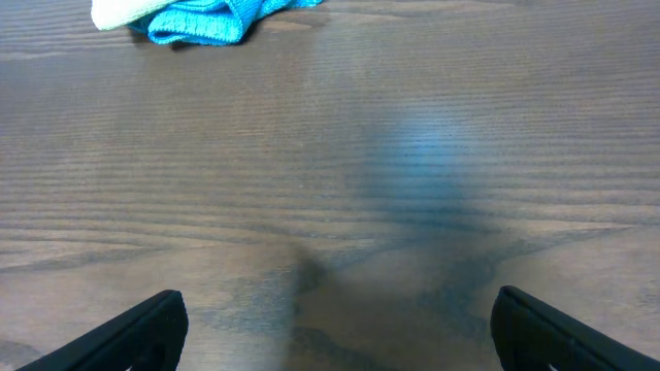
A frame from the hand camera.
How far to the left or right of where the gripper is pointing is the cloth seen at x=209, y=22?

3.7 inches to the left

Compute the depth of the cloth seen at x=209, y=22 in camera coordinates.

10.0 inches

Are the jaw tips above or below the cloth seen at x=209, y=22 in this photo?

below

